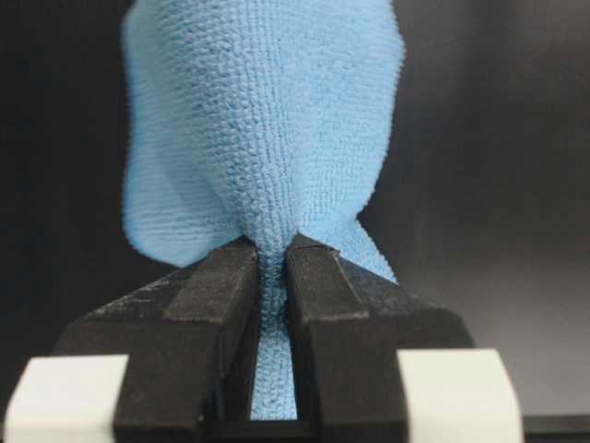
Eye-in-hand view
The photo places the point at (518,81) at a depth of 26.6 cm.
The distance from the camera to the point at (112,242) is 28.0 cm.
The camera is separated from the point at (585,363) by 27.4 cm.
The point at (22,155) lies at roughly 28.1 cm from the camera.
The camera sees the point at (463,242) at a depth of 27.6 cm.
